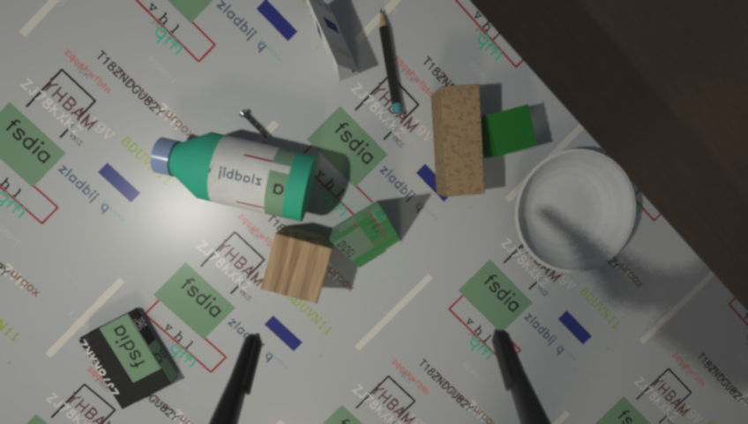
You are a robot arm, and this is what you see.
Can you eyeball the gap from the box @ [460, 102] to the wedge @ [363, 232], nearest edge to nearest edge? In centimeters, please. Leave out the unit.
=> 5.2
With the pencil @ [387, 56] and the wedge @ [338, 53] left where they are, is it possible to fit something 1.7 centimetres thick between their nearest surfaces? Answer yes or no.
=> yes
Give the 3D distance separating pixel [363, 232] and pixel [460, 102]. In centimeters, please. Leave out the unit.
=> 13.1
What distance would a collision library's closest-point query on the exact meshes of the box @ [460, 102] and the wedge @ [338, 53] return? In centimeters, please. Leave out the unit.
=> 6.8
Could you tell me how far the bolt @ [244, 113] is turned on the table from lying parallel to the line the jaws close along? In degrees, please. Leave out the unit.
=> 46
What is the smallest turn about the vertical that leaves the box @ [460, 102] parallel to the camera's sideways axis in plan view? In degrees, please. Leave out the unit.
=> 86
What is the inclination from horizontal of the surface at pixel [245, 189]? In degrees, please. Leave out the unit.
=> 20
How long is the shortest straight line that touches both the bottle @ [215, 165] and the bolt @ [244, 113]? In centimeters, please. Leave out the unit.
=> 1.3
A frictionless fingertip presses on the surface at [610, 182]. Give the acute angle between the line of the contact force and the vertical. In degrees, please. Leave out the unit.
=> 47
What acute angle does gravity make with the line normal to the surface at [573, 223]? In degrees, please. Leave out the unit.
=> 0
